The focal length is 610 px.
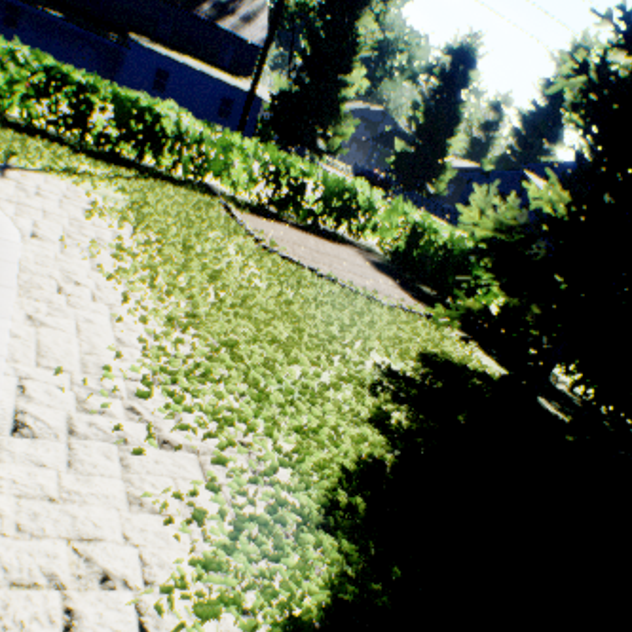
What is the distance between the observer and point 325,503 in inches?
196

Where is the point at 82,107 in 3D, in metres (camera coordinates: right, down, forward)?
(-6.18, -5.36, 16.94)

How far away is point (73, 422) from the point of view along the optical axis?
15.7 ft

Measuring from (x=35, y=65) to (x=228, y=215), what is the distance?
19.9 ft

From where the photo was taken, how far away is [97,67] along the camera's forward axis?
49286 millimetres

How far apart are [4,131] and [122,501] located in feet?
43.8

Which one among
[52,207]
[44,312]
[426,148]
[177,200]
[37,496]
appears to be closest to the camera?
[37,496]

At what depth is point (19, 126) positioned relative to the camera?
54.4 feet

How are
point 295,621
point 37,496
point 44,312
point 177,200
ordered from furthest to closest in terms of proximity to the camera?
point 177,200
point 44,312
point 37,496
point 295,621

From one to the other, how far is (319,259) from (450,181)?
223 feet

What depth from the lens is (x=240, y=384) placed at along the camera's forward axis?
6666mm

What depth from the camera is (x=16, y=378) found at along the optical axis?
5.08 meters

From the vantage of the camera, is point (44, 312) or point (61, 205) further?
point (61, 205)

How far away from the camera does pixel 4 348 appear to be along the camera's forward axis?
5.40 metres

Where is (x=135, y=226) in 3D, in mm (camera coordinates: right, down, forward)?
(-3275, -1534, 11311)

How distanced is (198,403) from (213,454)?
788 mm

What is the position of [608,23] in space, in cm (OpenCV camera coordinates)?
(431, -422, 971)

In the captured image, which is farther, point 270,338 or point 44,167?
point 44,167

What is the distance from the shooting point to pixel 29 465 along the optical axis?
4.09 metres

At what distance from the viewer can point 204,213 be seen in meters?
15.0

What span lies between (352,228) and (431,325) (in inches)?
316

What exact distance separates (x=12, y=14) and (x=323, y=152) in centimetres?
2408

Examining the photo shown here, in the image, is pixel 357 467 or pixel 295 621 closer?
pixel 295 621
